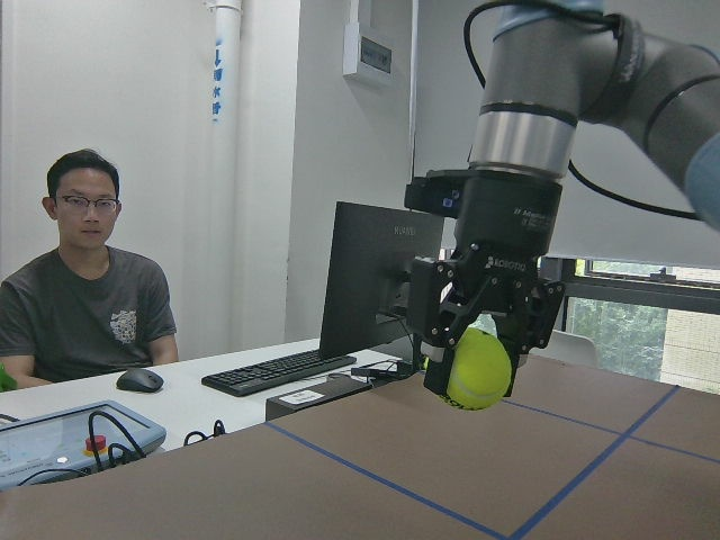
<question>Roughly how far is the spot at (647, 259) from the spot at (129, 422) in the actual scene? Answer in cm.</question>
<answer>207.0</answer>
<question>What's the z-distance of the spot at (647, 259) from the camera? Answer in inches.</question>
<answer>86.1</answer>
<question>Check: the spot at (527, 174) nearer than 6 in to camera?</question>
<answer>no</answer>
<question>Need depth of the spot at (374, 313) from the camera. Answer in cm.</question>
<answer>116.3</answer>
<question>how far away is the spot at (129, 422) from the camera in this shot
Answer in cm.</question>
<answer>93.0</answer>
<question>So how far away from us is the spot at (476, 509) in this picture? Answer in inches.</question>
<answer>22.8</answer>
